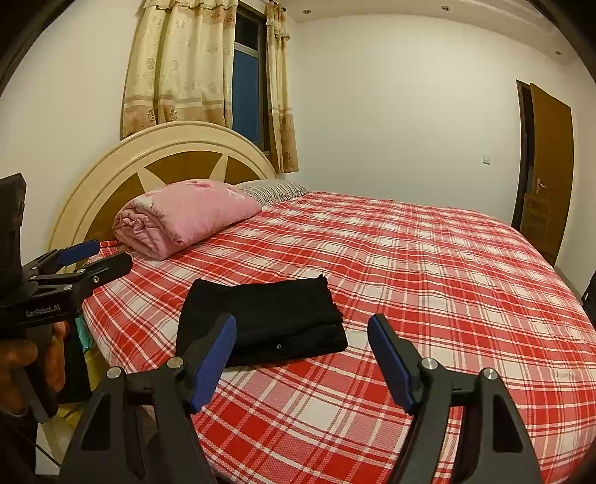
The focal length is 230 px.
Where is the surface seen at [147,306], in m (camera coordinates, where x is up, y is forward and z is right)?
(-0.124, 0.461, -0.373)

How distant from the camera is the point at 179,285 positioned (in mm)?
545

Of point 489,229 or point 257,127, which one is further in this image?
point 257,127

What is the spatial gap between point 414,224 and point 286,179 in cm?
150.9

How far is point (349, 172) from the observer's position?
2271 millimetres

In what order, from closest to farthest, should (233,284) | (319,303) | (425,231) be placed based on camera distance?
(319,303) → (233,284) → (425,231)

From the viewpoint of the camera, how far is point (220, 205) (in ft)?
2.776

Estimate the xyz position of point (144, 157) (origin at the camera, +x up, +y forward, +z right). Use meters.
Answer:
(0.492, 0.871, -0.776)

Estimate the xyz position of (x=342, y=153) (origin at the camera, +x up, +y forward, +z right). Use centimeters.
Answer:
(108.8, 222.1, 44.4)

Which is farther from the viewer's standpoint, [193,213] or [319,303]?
[193,213]

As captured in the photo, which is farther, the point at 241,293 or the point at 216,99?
the point at 216,99

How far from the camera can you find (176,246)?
69.2cm

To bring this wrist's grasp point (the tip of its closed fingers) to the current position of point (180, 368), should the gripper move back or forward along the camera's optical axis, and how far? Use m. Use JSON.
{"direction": "back", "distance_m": 0.053}

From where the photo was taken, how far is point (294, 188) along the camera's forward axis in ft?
4.903

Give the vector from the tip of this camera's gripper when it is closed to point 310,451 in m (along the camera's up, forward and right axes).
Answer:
(-0.212, 0.083, 0.012)

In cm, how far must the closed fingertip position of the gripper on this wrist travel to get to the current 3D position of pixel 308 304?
29.8

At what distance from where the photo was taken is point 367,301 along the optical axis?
1.617 feet

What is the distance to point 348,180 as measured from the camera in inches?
90.93

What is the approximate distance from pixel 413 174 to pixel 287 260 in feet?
6.421

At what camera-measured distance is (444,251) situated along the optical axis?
2.297 ft

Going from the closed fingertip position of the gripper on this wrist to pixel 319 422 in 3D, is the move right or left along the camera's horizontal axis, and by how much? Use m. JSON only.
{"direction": "right", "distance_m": 0.025}

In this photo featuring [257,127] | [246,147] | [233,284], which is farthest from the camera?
[257,127]

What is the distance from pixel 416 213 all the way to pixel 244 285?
1.098 m

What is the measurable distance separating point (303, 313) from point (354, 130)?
2.252 meters

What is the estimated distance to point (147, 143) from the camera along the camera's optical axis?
858mm

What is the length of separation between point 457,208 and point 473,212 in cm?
12.8

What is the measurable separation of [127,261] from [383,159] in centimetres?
237.7
